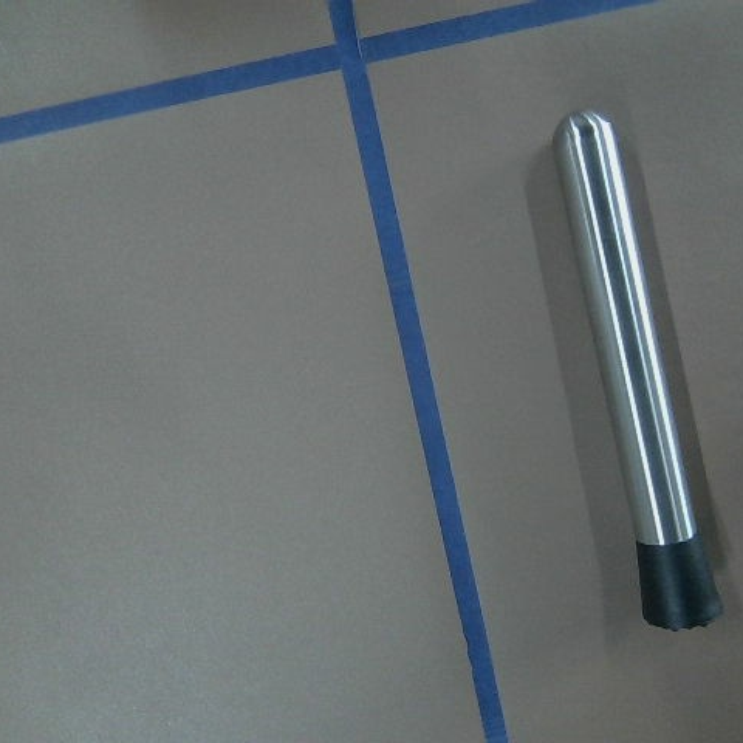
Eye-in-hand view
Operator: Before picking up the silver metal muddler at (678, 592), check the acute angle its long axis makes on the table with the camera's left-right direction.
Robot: about 76°
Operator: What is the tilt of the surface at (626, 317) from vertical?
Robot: about 88°
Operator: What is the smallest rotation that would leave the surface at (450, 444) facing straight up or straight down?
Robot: about 0°
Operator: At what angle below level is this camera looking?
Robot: about 83°
